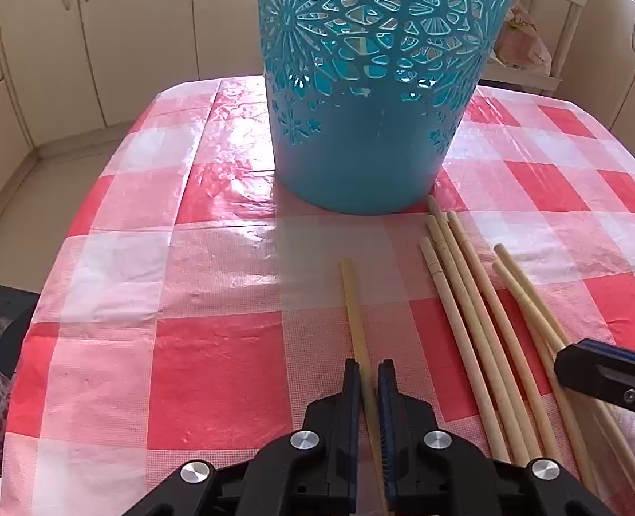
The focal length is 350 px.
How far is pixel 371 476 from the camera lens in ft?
0.335

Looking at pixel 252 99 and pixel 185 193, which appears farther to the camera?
pixel 252 99

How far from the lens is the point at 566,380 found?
11.1cm

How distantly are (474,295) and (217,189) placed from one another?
0.149m

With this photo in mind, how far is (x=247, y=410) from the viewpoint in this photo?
0.117 meters

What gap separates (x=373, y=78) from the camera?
122 millimetres

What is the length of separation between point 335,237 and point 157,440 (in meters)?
0.122

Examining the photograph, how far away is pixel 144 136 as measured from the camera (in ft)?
0.782

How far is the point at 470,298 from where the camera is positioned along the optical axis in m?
0.148

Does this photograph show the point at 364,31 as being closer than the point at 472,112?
Yes

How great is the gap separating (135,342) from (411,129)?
5.88 inches

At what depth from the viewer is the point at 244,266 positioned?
0.161 m

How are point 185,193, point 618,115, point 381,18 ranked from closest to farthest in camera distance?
point 381,18 < point 185,193 < point 618,115

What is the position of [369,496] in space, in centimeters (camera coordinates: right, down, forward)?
(1.5, 7.9, 9.7)

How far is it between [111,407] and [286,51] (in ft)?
0.519

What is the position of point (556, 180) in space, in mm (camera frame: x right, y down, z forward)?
(178, -63, 219)

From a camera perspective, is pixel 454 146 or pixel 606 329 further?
pixel 454 146

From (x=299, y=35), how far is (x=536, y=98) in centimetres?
34.0

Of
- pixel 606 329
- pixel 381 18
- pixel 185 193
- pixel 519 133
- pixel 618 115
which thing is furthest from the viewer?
pixel 618 115

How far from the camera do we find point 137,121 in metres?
0.257

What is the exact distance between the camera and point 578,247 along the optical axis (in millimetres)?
174

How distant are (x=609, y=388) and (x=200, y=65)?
1.111m

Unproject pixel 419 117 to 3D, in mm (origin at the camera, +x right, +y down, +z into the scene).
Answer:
(42, -61, 139)
